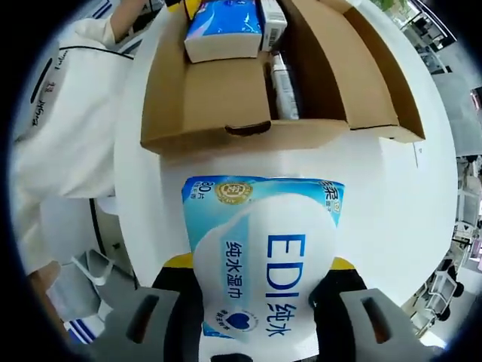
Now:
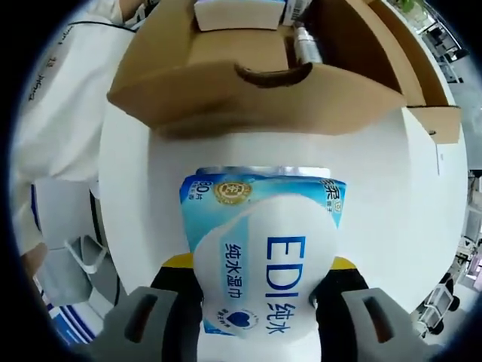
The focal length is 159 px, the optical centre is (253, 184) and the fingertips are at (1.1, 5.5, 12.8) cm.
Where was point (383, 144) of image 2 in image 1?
[357, 149]
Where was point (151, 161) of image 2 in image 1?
[163, 179]
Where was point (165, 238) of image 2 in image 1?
[173, 241]
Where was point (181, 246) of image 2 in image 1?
[187, 247]
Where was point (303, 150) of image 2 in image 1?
[286, 162]
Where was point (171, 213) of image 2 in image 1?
[180, 220]
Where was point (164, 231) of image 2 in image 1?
[173, 235]
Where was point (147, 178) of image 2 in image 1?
[161, 193]
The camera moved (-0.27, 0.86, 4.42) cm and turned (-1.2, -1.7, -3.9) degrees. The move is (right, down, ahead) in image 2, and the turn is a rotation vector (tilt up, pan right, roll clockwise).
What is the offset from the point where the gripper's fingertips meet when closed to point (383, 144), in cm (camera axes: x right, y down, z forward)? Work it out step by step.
Same point in image 1: (357, 149)
Lens distortion: too large to triangulate
Depth ≈ 14.1 cm
Right of the camera ≈ 15.8 cm
Down from the camera ≈ -4.8 cm
From the fingertips = (right, down, depth) - fingertips = (15.8, -4.8, 14.1) - (1.1, 5.5, 12.8) = (14.7, -10.3, 1.3) cm
Would the fingertips close on that exact spot? no
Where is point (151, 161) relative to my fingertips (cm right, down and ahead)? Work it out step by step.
Same point in image 1: (163, 179)
Lens distortion: too large to triangulate
Depth ≈ 13.5 cm
Right of the camera ≈ -10.2 cm
Down from the camera ≈ -2.3 cm
From the fingertips = (right, down, depth) - fingertips = (-10.2, -2.3, 13.5) - (1.1, 5.5, 12.8) = (-11.3, -7.8, 0.7) cm
Would the fingertips close on that exact spot? no
